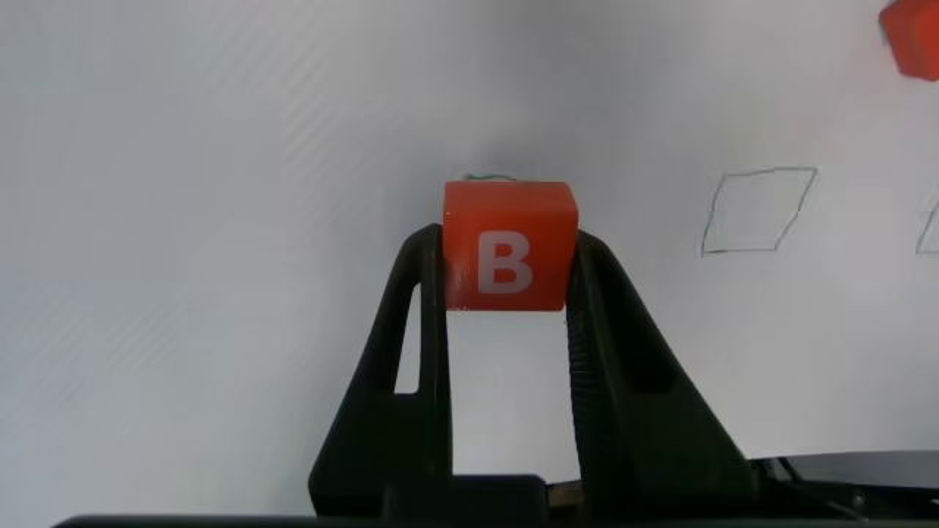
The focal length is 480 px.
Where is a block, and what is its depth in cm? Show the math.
Location: (509, 219)
Opposite edges: (443, 245), (574, 245)
Size in the image = 574 - 443 = 131 px
Actual size ≈ 3.0 cm
Depth = focal length · actual size / size in the image = 480 · 3.0 / 131 = 11.0 cm
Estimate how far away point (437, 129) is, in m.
0.179
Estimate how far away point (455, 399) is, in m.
0.256
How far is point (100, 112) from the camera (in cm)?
16.5
